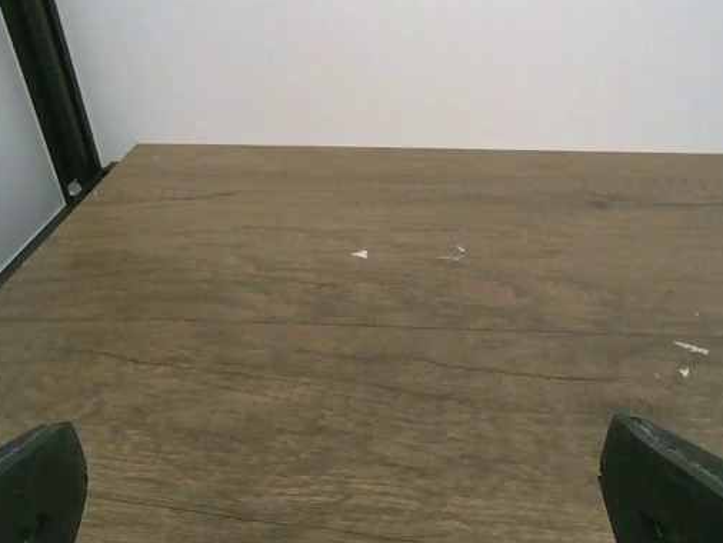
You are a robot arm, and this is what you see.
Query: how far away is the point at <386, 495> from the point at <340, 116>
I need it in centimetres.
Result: 33.6 centimetres
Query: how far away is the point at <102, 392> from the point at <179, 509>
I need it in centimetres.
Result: 7.9 centimetres
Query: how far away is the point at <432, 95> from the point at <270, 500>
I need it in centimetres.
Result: 34.8 centimetres
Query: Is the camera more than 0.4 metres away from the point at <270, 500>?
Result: No
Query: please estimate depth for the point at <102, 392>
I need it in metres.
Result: 0.262 metres
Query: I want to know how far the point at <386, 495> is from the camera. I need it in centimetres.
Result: 22.1 centimetres
